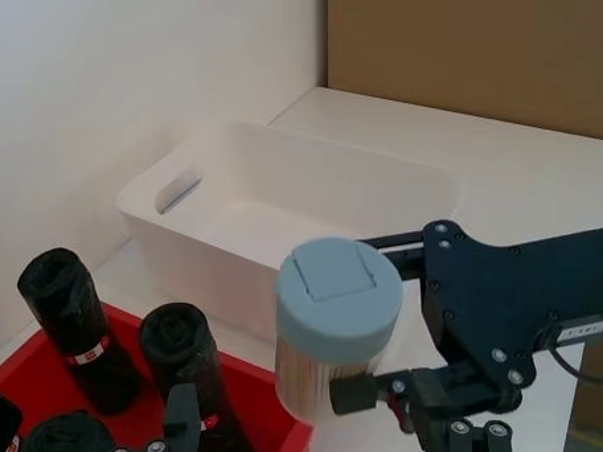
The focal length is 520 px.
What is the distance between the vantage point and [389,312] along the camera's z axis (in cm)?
19.4

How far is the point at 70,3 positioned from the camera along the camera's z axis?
1.549 feet

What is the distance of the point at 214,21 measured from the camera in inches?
25.80

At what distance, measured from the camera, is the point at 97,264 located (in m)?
0.595

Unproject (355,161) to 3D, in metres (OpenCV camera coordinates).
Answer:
(0.057, -0.068, 0.557)

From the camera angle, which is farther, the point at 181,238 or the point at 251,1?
the point at 251,1

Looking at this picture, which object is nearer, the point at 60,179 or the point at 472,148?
the point at 60,179

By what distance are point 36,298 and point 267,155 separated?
0.331 m

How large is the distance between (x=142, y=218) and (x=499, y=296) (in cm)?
33.9

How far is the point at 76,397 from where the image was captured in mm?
457

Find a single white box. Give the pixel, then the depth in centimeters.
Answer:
[255, 196], 65.3 centimeters

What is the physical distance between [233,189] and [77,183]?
0.614 ft

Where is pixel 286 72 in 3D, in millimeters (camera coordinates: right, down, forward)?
(-25, -249, 840)

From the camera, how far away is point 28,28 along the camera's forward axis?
443mm

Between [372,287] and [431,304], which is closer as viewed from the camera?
[372,287]

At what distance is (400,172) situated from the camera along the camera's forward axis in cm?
53.5

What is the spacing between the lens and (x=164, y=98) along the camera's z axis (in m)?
0.617

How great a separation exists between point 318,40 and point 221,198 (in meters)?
0.402
